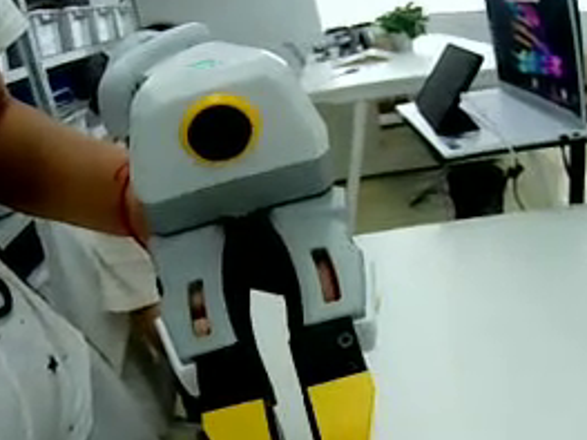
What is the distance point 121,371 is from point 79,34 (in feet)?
6.598

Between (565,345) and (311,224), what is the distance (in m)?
0.349

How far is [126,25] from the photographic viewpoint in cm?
267.3

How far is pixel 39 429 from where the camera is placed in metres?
0.225

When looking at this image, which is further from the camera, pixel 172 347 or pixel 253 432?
pixel 172 347

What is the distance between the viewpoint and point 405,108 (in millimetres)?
914

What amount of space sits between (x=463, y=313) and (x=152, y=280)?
53.1 centimetres

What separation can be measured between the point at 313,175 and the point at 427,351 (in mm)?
314

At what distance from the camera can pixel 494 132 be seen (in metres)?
0.674

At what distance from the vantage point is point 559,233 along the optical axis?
572 mm

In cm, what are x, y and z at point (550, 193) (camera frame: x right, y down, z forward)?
(104.9, -14.5, 175.6)

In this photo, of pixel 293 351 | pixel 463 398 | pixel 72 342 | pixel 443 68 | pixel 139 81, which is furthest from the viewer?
pixel 443 68

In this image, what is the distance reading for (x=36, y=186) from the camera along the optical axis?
0.314m

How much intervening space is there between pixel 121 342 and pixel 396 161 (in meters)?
2.539

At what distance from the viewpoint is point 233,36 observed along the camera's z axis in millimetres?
4095

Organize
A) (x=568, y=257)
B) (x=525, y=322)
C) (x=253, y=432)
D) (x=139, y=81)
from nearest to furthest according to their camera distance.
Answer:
1. (x=253, y=432)
2. (x=139, y=81)
3. (x=525, y=322)
4. (x=568, y=257)

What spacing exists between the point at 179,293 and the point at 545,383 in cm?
34.5

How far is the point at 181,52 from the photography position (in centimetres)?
18.8

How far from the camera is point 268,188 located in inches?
7.24

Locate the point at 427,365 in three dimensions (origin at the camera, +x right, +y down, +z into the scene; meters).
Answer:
(0.127, 0.134, 0.418)

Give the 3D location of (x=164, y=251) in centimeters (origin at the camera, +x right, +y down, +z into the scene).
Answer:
(-5.2, 1.2, 18.7)

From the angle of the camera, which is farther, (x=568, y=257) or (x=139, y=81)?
(x=568, y=257)

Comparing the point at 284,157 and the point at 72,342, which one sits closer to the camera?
the point at 284,157
